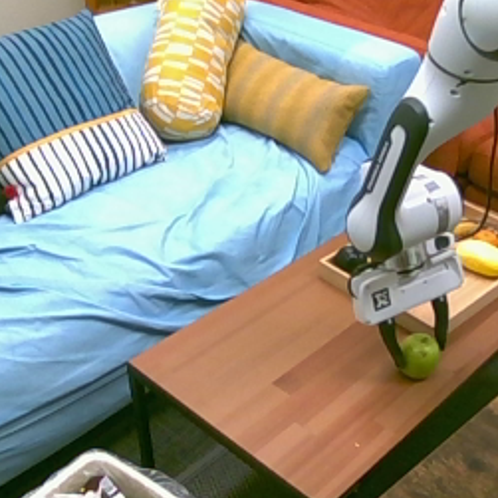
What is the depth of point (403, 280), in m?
1.26
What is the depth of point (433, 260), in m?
1.27
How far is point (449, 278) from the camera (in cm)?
129.9
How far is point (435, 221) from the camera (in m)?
1.12
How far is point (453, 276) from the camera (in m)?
1.30
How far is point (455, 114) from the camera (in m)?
0.98
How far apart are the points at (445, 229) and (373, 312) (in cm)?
18.5
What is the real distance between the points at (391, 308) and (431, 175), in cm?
23.0
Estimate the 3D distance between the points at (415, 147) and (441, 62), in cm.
10.9
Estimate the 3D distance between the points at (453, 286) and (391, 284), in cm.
11.9
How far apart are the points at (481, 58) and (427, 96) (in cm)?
8.6
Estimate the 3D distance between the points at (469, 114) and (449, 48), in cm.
8.8
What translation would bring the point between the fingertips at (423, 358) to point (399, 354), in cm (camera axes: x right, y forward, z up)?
-4.5, -3.5, 1.0
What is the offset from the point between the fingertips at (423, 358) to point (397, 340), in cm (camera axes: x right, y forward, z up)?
-4.9, -4.1, 3.3
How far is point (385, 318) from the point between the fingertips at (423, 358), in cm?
12.0
